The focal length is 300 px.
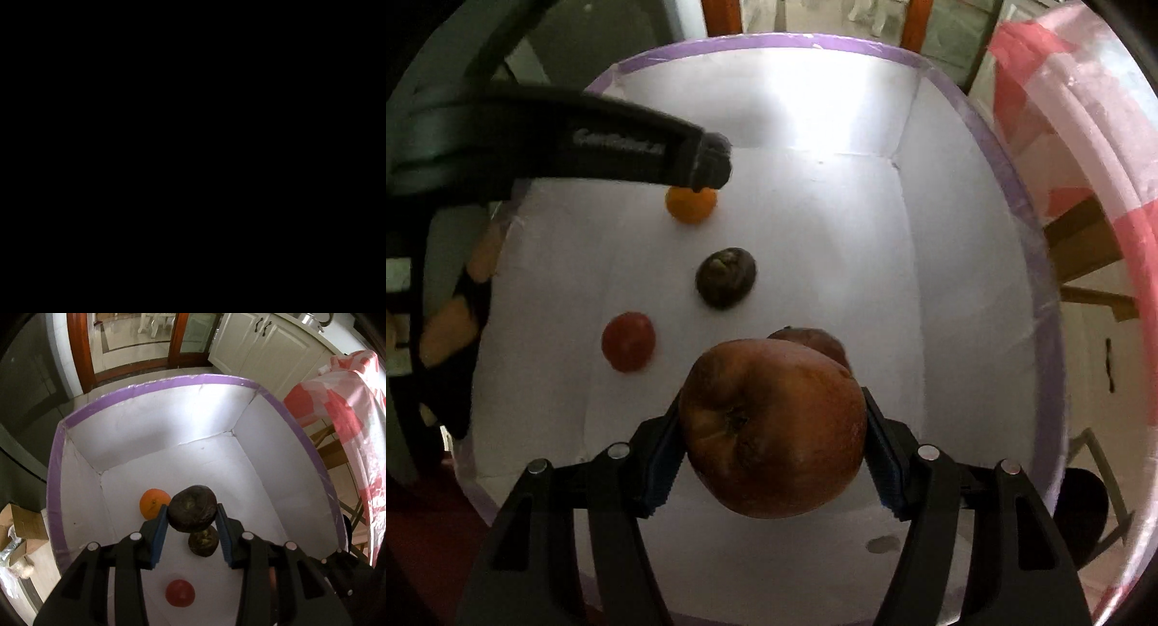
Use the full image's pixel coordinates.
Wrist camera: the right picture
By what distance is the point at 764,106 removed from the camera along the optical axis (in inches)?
7.94

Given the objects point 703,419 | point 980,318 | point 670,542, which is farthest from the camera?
point 670,542

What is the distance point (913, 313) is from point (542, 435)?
0.264 m

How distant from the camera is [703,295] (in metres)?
0.186

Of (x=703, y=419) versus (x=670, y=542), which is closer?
(x=703, y=419)

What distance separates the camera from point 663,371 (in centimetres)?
18.5

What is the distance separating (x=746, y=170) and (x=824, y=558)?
0.296 metres

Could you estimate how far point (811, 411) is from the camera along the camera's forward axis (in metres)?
0.077

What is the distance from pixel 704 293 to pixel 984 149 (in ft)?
0.617

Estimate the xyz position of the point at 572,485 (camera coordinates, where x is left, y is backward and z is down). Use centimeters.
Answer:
(5.7, -5.9, 4.7)

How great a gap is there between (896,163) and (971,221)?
13.3cm

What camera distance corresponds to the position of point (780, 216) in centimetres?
21.6

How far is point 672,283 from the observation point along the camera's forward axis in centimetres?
20.3

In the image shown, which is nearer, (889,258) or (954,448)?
(954,448)

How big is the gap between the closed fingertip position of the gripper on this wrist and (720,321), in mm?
82

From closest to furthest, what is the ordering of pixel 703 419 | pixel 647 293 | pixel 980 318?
pixel 703 419, pixel 980 318, pixel 647 293

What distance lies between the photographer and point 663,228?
0.217 m

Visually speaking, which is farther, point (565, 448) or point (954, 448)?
point (565, 448)

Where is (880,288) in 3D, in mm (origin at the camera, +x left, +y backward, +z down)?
(-74, -197, -22)

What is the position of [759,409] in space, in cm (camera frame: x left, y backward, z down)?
(0.4, -7.9, 2.5)

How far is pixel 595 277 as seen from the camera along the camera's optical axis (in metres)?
0.192

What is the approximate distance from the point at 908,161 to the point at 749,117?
0.141 metres

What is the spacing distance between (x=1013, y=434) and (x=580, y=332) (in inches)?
10.03

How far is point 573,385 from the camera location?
0.169 m

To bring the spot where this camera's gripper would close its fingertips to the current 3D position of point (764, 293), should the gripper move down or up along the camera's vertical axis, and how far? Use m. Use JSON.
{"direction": "up", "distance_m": 0.054}

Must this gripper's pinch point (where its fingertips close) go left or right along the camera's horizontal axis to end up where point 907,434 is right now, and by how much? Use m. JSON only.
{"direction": "right", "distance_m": 0.042}

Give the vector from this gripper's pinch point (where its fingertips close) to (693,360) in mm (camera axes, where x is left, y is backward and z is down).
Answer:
(53, -57, -10)
